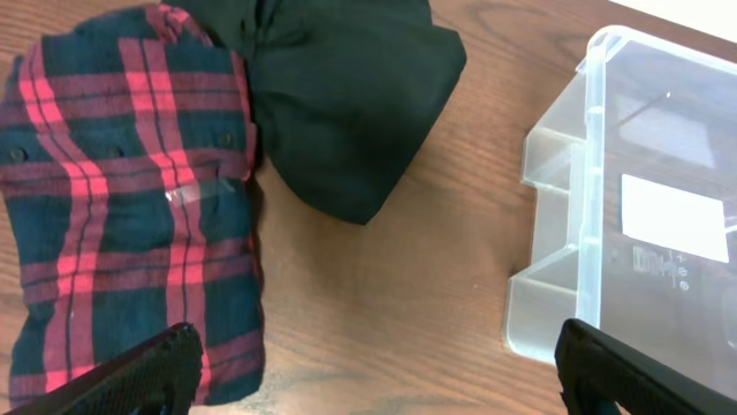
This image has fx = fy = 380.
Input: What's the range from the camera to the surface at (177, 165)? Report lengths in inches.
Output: 11.0 inches
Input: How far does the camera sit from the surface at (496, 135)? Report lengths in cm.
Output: 41.0 centimeters
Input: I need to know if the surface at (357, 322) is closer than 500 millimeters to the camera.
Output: yes
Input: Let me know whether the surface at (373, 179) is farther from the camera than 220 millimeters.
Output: yes
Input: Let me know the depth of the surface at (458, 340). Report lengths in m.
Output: 0.334 meters
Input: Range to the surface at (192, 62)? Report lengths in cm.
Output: 27.9 centimeters
